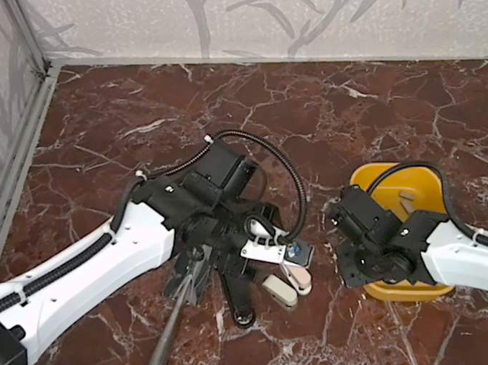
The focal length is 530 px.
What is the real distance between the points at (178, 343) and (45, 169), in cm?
44.7
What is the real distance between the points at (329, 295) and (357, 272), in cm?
12.4
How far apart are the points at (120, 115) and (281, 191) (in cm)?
39.2
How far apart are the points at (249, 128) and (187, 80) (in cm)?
19.9
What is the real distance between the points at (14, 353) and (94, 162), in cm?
67.9
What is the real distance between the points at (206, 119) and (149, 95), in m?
0.144
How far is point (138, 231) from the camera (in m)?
0.538
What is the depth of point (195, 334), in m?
0.853
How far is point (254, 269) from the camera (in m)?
0.742
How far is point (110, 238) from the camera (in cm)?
52.0
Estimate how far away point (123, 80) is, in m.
1.207
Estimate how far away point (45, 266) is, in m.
0.482
